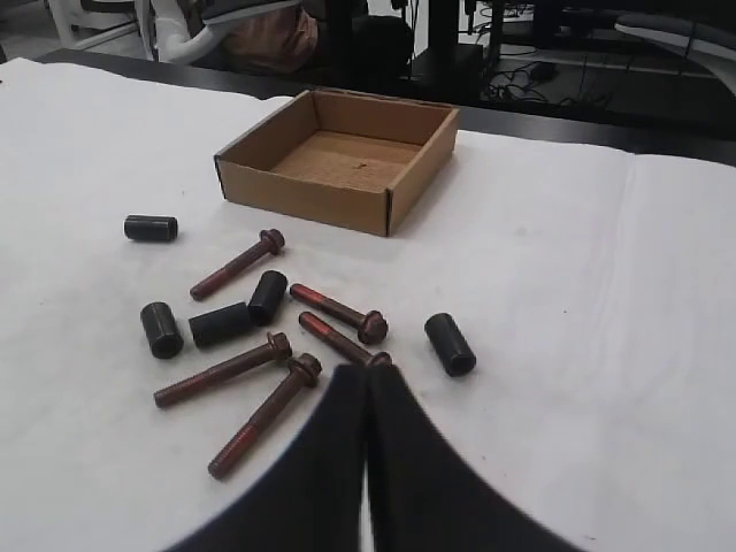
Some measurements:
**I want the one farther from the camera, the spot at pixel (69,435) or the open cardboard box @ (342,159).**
That's the open cardboard box @ (342,159).

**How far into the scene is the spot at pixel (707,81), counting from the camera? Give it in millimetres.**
It's roughly 2295 millimetres from the lens.

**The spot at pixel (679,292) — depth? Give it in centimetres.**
Its depth is about 35.3 centimetres.

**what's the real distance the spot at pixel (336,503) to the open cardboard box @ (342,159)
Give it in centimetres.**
It's about 46.2 centimetres.

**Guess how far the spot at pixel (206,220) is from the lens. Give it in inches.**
17.5 inches from the camera.

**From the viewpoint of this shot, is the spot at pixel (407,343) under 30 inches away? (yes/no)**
yes

